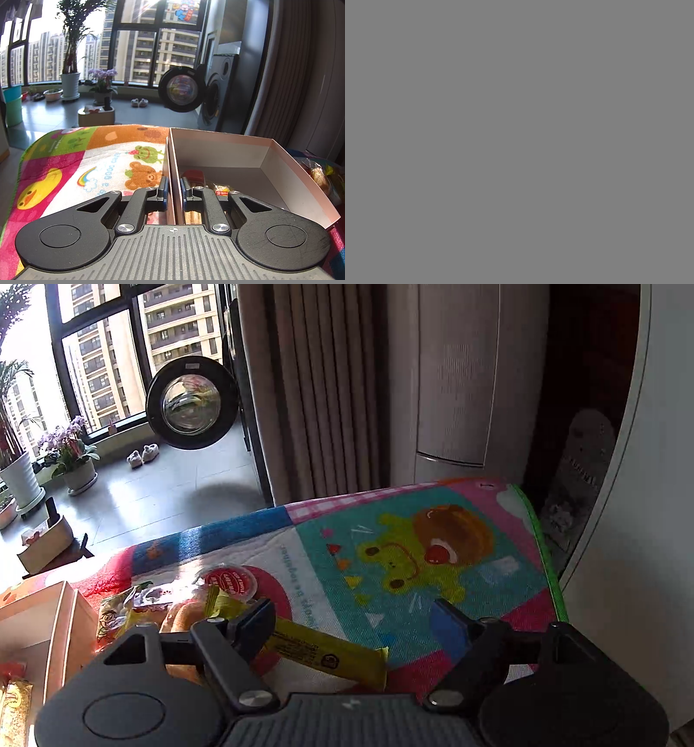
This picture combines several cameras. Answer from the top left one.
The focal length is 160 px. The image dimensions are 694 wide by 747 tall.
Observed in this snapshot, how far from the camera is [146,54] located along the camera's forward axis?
7.223ft

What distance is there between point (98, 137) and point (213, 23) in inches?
84.39

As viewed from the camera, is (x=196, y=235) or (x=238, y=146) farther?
(x=238, y=146)

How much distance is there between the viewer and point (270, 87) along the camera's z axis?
677 millimetres

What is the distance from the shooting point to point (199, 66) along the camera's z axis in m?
2.004

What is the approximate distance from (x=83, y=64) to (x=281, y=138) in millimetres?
2739

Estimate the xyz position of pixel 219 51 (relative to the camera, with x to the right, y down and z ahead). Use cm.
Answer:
(47.8, -95.2, 144.9)

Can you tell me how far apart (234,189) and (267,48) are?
79.8 cm

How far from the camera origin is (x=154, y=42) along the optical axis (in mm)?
2092

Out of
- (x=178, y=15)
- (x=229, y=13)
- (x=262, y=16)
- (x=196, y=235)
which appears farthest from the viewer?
(x=178, y=15)

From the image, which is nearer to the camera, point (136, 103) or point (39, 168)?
point (39, 168)

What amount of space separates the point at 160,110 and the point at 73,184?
1.965m

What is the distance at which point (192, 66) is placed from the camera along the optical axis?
234.0 centimetres

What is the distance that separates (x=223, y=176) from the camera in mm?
254

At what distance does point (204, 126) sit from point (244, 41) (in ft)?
2.956

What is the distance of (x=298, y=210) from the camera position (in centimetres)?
17.7

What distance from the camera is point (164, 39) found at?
2087 mm

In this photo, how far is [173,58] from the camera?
2.261 meters

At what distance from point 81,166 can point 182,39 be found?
2.440 meters

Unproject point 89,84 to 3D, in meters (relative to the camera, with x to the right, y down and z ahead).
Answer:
(-1.334, -0.911, 2.195)

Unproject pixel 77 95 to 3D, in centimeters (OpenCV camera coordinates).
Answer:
(-145.4, -71.3, 205.5)

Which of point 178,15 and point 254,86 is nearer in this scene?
point 254,86

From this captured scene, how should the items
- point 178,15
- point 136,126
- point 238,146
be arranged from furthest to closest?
point 178,15, point 136,126, point 238,146
